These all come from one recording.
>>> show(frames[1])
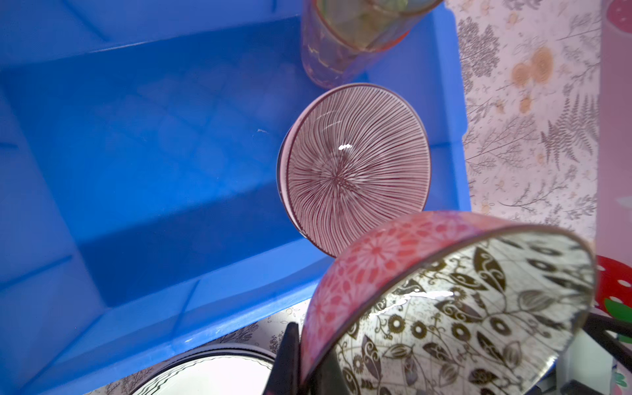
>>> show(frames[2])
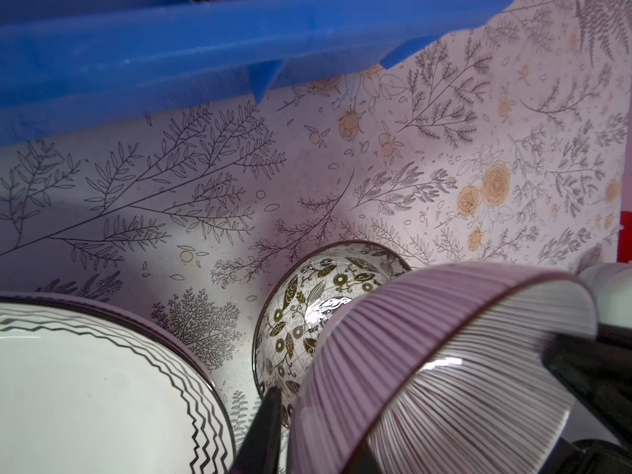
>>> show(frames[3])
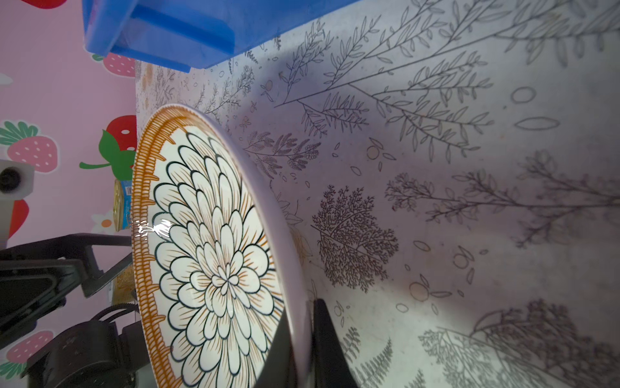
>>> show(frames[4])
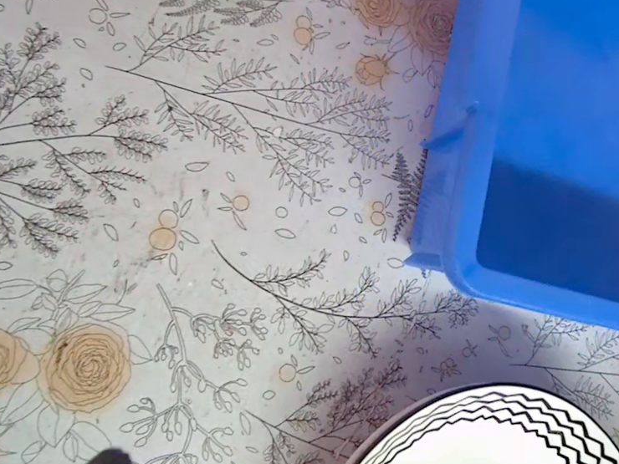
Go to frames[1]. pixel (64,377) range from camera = 14.8 centimetres
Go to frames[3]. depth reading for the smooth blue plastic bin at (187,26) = 15.1 centimetres
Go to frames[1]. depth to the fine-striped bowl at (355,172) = 20.0 centimetres
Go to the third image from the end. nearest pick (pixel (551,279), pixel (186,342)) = pixel (551,279)
